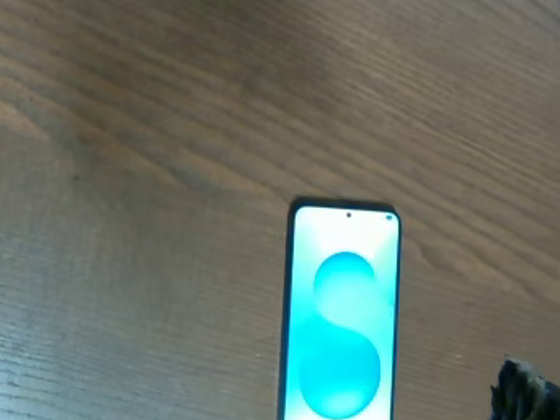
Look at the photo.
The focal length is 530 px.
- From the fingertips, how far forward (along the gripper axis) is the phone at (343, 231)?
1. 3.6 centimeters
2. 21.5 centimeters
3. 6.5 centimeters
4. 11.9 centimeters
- 2
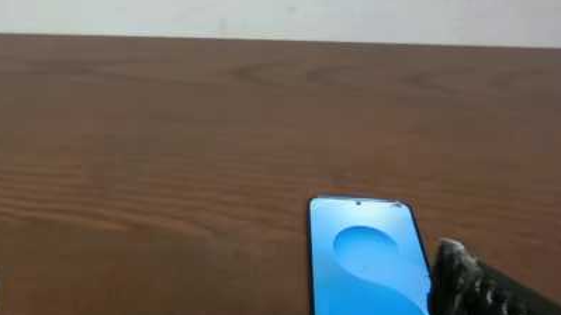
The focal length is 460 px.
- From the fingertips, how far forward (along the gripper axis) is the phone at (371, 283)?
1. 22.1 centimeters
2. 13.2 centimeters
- 2
